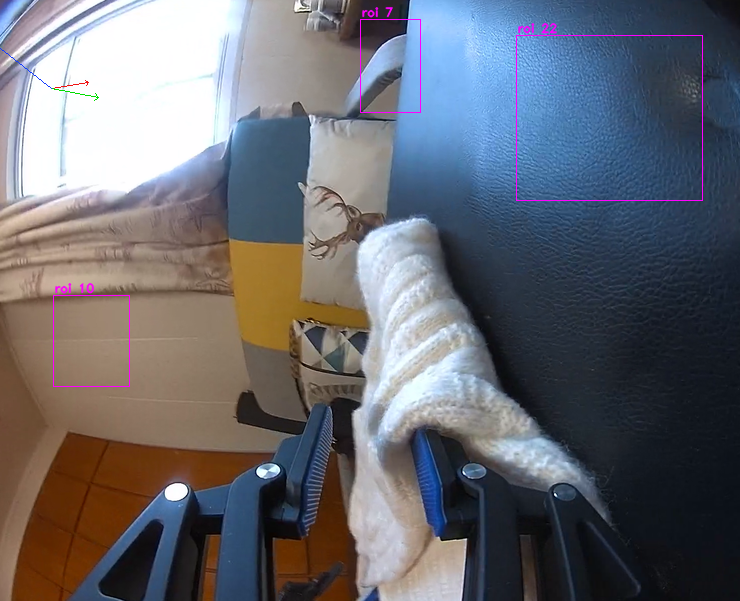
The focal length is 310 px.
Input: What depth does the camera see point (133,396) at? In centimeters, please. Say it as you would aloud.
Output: one hundred eighteen centimetres
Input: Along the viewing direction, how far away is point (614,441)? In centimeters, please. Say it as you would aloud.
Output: seven centimetres
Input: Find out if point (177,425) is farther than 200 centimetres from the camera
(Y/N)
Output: N
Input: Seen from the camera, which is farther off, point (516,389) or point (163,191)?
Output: point (163,191)
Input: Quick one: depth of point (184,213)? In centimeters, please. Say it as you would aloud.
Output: seventy-five centimetres
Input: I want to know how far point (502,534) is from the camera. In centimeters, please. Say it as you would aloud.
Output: five centimetres
